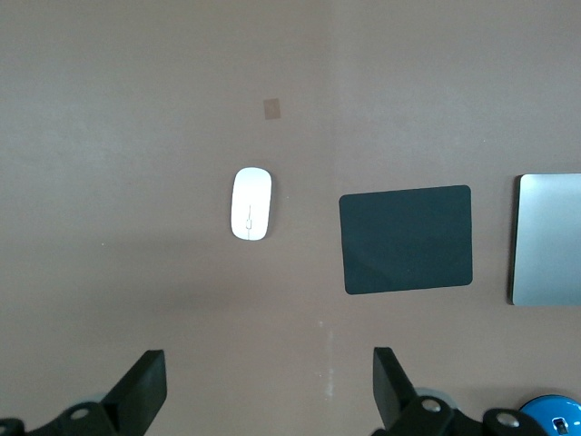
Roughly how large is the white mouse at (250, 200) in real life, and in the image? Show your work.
Real size ≈ 11.1 cm
Endpoints: (247, 239), (254, 167)
Size in pixels = √((254 − 247)² + (239 − 167)²) = 72 px
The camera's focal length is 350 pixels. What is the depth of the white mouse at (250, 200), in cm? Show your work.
Distance from the camera = focal length × real size / size in pixels = 350 × 11.1 / 72 = 54.0 cm
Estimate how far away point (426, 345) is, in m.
0.581
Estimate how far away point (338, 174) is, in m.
0.542
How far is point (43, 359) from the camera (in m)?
0.593
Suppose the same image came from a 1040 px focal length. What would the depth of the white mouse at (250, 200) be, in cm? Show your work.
Distance from the camera = focal length × real size / size in pixels = 1040 × 11.1 / 72 = 160.3 cm
